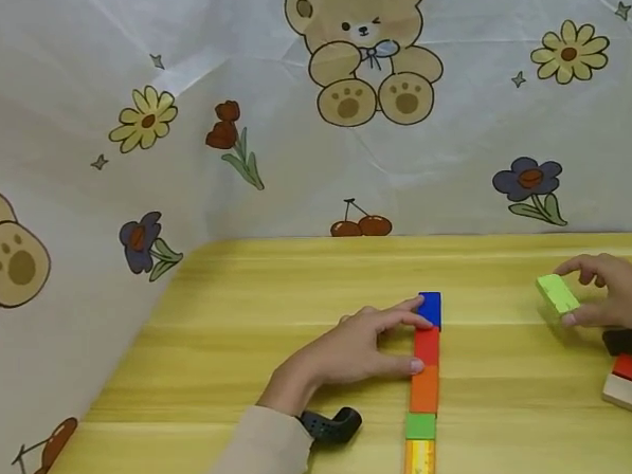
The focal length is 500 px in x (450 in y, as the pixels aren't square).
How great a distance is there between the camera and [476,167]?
671mm

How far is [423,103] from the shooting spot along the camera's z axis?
0.630 m

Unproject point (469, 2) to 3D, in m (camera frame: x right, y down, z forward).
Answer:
(0.173, -0.302, 0.526)

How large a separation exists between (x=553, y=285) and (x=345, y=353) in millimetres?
258

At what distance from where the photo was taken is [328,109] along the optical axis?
0.652 m

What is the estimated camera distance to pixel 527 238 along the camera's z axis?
72.7 centimetres

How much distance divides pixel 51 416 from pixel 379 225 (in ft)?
1.492

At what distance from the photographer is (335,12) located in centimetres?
55.0

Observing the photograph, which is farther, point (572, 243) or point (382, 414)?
point (572, 243)

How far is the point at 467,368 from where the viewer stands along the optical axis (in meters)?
0.582

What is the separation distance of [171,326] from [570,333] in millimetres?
509

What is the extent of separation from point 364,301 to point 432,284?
97 millimetres

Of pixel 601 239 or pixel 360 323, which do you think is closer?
pixel 360 323

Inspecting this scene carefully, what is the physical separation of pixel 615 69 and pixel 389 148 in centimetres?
31.5

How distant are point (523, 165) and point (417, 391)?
0.354 metres

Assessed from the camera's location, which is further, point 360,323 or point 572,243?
point 572,243

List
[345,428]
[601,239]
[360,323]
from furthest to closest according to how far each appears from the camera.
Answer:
1. [601,239]
2. [360,323]
3. [345,428]

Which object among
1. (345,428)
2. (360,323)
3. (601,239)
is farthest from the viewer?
(601,239)

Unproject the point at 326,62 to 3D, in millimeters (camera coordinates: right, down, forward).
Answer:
(11, -237, 596)

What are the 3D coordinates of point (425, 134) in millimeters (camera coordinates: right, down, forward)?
(148, -155, 657)

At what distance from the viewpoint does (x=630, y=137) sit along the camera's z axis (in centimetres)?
59.0

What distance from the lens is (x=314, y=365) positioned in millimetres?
557

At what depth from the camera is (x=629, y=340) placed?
55.0cm
